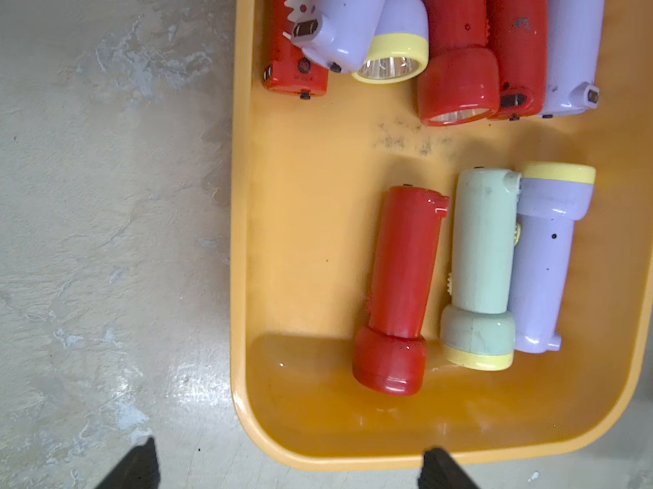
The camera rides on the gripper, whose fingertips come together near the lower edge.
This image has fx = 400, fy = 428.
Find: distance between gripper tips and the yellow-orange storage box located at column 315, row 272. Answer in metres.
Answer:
0.174
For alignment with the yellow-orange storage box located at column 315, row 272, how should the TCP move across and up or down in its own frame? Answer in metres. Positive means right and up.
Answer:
[0.014, -0.045]
